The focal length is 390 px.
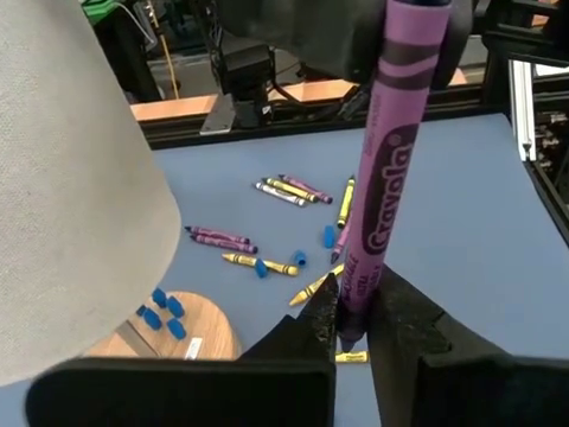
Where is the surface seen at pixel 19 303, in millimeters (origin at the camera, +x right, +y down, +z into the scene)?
(-104, 35, 154)

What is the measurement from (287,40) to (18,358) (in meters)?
0.173

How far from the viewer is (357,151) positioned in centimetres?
53.9

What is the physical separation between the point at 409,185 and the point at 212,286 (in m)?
0.264

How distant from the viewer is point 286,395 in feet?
0.116

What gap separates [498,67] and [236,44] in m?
0.350

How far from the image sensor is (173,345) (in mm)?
334

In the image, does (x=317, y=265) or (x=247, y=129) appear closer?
(x=317, y=265)

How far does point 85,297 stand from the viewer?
6.75 inches

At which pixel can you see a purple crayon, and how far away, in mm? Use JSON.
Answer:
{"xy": [392, 154], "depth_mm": 64}

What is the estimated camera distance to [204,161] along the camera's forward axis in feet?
1.928

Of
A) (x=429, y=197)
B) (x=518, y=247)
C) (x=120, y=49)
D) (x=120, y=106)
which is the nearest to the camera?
(x=120, y=106)

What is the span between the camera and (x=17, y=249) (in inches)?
5.70

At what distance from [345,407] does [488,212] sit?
26.5cm

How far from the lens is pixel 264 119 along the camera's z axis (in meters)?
0.598

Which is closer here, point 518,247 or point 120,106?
point 120,106

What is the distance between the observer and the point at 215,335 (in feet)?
1.099

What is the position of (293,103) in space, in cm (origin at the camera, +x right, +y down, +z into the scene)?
(1.5, -17.5, 61.3)
